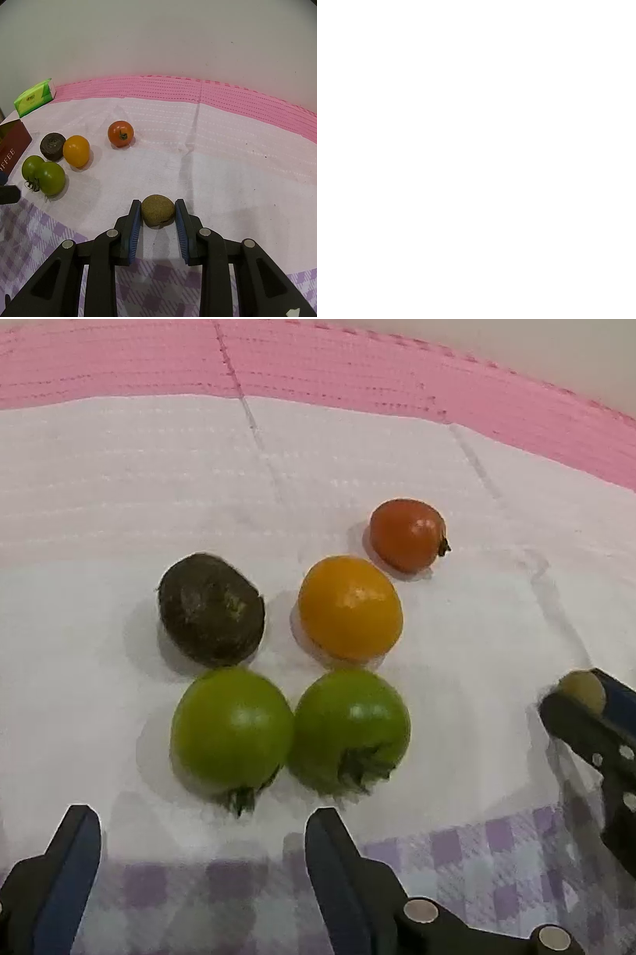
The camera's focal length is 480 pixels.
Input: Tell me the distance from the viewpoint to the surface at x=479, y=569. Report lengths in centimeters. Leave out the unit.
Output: 23.2
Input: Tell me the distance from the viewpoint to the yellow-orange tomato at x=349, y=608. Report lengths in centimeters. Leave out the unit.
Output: 16.1
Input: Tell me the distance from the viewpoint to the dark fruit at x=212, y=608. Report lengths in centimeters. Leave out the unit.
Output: 14.8
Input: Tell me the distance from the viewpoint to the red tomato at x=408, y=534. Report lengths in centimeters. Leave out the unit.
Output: 19.7
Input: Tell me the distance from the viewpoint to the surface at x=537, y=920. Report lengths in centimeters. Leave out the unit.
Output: 15.0
